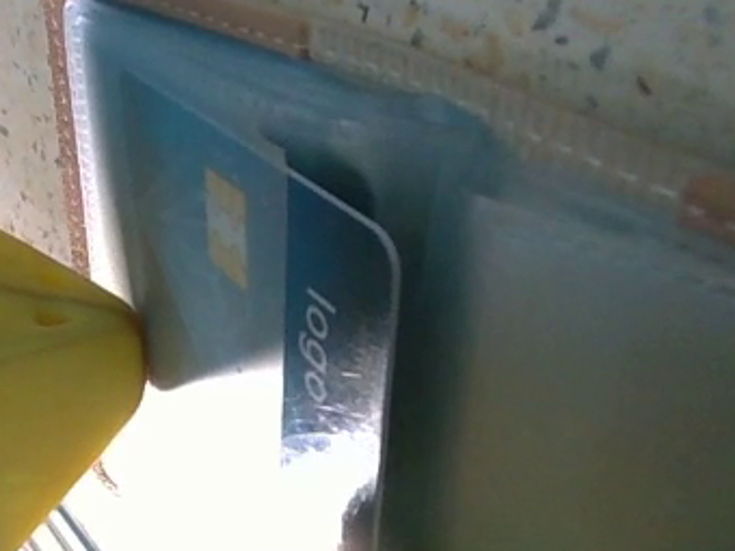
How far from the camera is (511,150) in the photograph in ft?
0.241

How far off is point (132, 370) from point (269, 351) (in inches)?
1.18

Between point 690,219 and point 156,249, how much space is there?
2.87 inches

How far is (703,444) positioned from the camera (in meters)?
0.065

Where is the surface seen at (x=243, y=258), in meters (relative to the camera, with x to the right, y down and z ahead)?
(-0.014, -0.002, 0.095)

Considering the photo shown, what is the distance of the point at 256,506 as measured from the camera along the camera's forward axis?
0.112m

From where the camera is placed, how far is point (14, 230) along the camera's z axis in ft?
0.605

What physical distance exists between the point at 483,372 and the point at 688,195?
24 mm

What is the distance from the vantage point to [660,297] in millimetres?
65

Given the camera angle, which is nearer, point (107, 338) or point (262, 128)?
point (262, 128)

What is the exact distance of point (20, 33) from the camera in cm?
14.7

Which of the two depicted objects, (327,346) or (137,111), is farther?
(137,111)

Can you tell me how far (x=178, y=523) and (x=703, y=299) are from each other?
11.1cm

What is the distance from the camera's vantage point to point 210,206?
99mm

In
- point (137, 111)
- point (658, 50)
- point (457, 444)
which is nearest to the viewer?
point (658, 50)

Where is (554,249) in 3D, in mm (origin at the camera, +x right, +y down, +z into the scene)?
(15, -2, 69)

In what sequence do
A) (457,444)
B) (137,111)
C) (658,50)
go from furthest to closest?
(137,111), (457,444), (658,50)

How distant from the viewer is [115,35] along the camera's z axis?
0.357 feet

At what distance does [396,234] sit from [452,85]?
1.4 centimetres

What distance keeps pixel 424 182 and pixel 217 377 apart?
0.155 ft

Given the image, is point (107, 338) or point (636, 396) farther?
point (107, 338)

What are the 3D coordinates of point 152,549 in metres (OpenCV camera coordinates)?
(-0.045, 0.057, 0.171)

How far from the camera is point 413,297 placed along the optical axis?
0.265 ft
